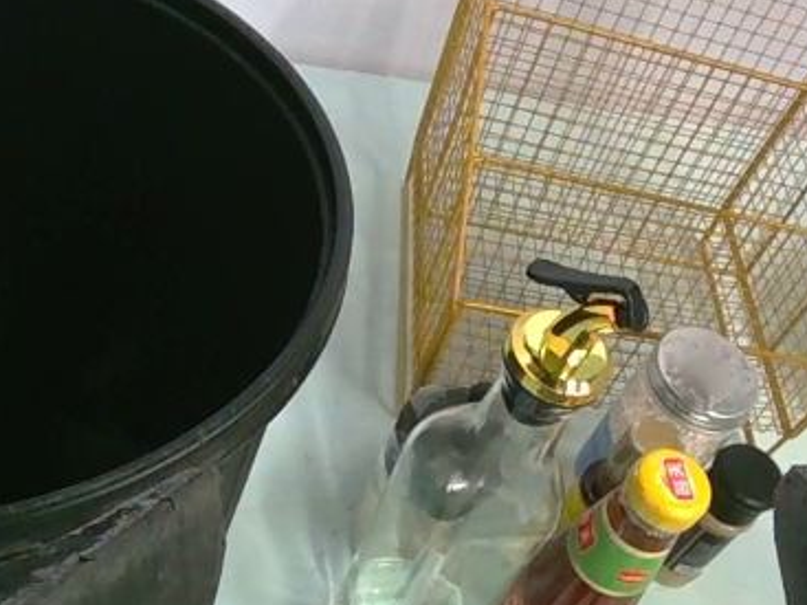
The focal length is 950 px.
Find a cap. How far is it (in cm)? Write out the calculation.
Location: (667, 485)
Edge pixels: (638, 460), (697, 520)
Apparent size = sqrt((697 - 638)^2 + (520 - 460)^2) = 84 px
Physical size: about 3.2 cm
Depth = focal length * physical size / apparent size = 950 * 3.2 / 84 = 36.2 cm
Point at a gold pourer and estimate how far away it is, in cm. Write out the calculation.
Location: (557, 337)
Edge pixels: (558, 405), (593, 273)
Apparent size = sqrt((593 - 558)^2 + (405 - 273)^2) = 137 px
Physical size: about 4.3 cm
Depth = focal length * physical size / apparent size = 950 * 4.3 / 137 = 29.8 cm
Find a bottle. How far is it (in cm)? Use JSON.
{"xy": [575, 595], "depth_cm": 41.8}
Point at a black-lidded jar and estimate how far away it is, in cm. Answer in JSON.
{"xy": [744, 474], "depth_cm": 50.5}
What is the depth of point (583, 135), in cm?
81.2
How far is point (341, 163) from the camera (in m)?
0.301
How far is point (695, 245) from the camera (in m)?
0.769
